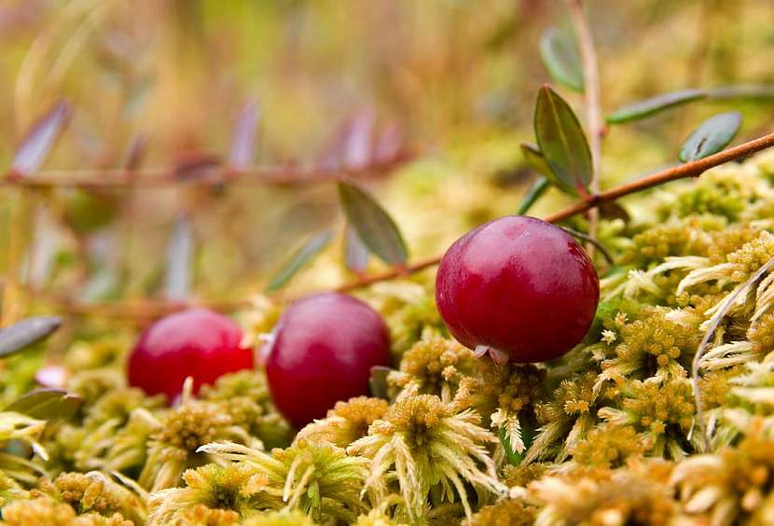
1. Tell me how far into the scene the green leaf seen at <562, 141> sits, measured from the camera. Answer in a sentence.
Seen from the camera, the green leaf seen at <562, 141> lies at a depth of 3.4 in.
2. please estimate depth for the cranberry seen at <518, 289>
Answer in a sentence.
The distance between the lens and the cranberry seen at <518, 289> is 3.0 in.
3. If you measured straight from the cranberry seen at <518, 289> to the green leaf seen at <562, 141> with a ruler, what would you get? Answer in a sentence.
A straight line from the cranberry seen at <518, 289> to the green leaf seen at <562, 141> would be 0.7 in long.
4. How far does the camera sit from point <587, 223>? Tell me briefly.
The distance from the camera to point <587, 223> is 3.8 in.
